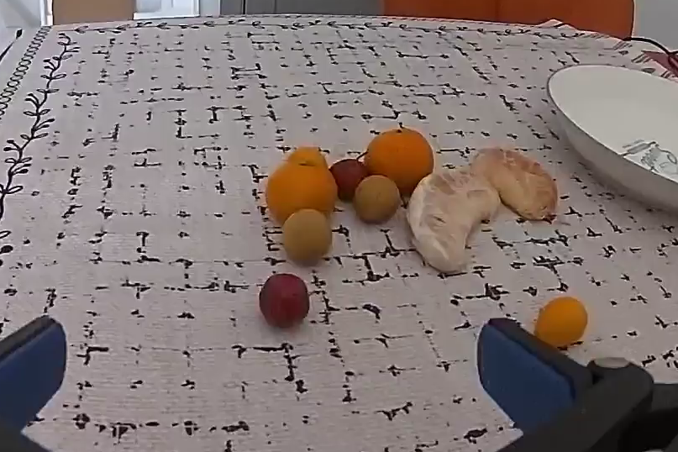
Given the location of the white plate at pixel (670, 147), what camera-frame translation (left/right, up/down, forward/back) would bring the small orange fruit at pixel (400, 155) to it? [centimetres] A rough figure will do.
Right: 25 cm, up: 1 cm, forward: 8 cm.
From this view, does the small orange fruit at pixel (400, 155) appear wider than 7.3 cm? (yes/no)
No.
